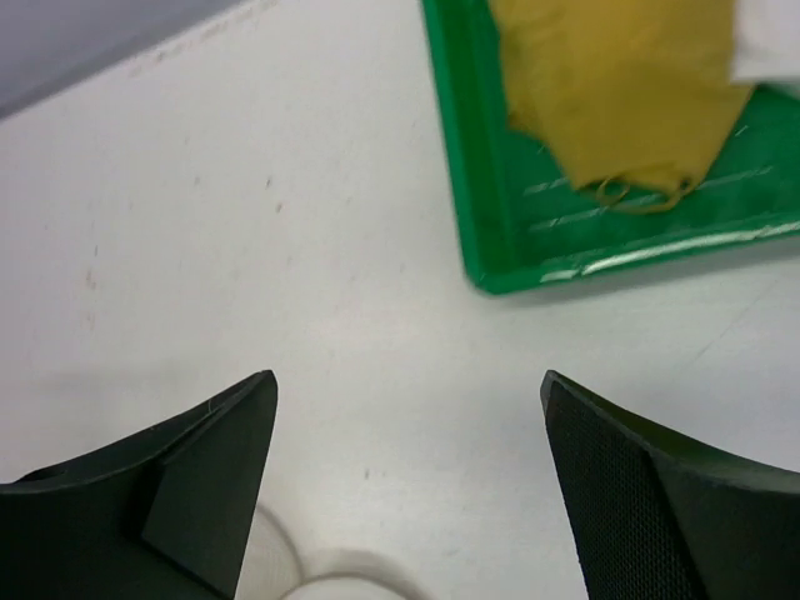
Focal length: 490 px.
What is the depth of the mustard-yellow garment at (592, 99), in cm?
27.6
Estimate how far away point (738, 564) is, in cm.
6.0
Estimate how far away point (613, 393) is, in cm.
30.2
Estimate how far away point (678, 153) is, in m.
0.275
